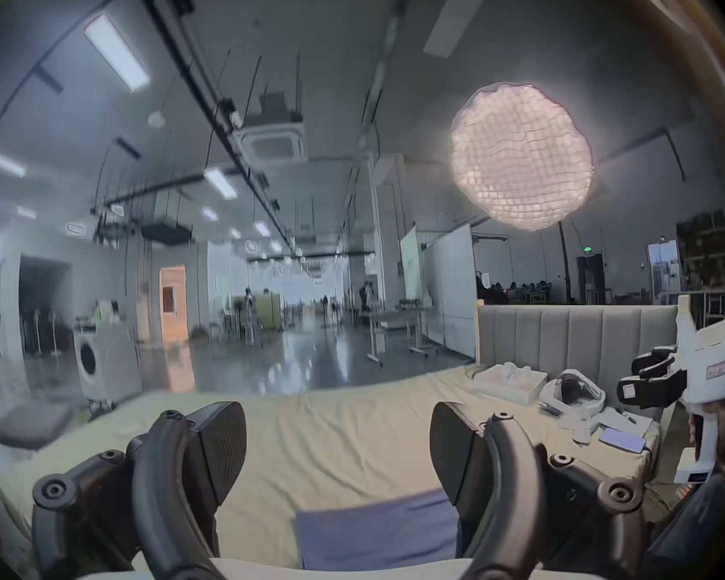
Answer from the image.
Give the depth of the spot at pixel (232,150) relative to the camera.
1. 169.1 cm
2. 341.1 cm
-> 2.
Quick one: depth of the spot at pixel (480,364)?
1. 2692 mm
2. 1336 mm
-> 2.
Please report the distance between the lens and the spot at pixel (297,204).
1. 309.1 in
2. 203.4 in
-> 1.
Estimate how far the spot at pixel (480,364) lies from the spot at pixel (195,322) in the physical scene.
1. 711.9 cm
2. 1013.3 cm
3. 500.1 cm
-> 1.
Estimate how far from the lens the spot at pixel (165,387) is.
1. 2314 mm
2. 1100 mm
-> 1.
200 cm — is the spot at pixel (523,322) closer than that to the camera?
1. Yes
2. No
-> 1.
